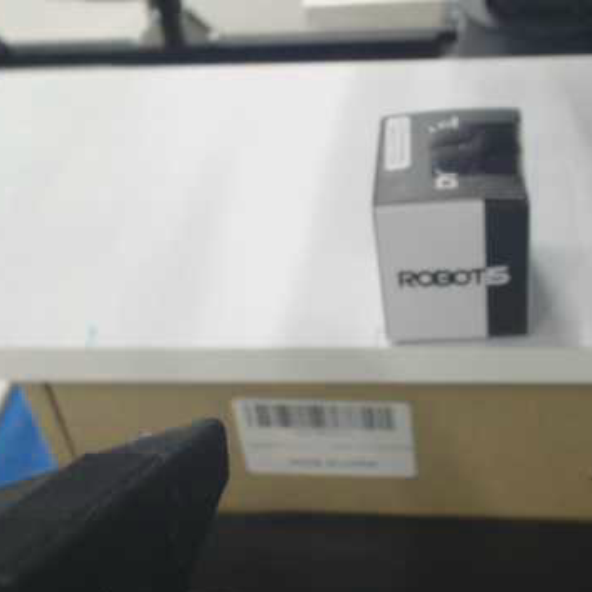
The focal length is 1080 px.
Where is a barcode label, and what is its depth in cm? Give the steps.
Location: (324, 436)
Edge pixels: (237, 438), (414, 438)
Apparent size = 414 - 237 = 177 px
Actual size: about 7.1 cm
Depth = focal length * actual size / apparent size = 1080 * 7.1 / 177 = 43.3 cm
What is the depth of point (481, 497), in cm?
44.2
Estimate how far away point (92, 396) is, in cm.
42.3
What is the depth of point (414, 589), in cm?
42.2
